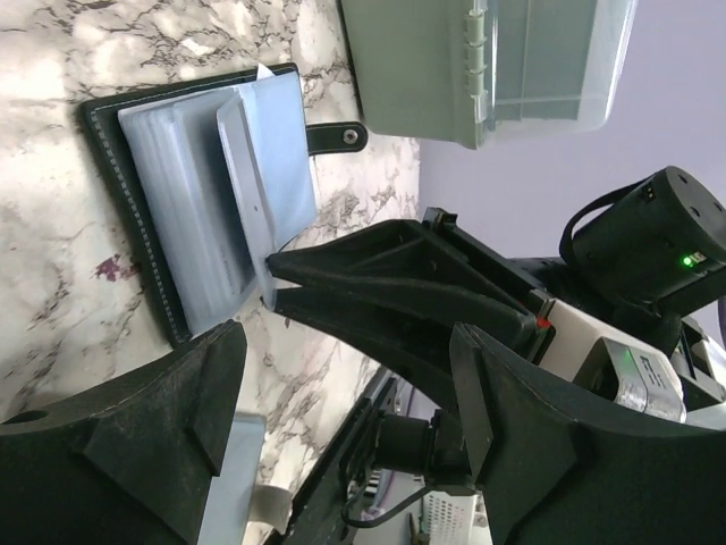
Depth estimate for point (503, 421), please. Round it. 10 cm.
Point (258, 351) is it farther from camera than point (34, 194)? Yes.
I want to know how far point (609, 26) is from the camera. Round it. 31 cm.
